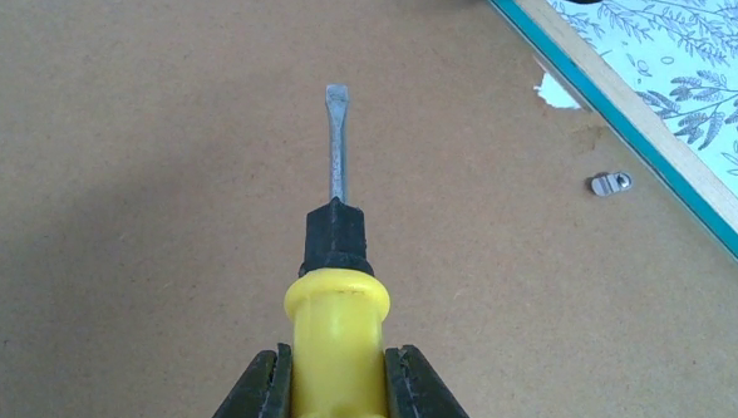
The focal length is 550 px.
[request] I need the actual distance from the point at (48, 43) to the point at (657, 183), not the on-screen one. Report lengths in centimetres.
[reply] approx. 25.6cm
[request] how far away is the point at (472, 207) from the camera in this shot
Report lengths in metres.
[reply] approx. 0.213m
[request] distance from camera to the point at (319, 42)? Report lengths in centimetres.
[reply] approx. 22.1cm
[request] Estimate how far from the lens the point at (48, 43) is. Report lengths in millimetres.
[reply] approx. 193mm
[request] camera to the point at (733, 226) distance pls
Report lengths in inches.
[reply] approx. 9.5in
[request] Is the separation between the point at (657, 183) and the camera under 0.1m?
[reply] no
